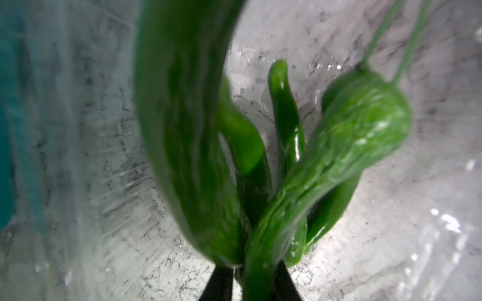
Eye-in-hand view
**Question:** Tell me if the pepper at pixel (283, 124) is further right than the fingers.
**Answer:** yes

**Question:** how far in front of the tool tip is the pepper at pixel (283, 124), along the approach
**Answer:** 2.7 centimetres

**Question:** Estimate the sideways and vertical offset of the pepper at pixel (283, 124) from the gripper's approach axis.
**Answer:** right 2.1 centimetres / up 5.9 centimetres

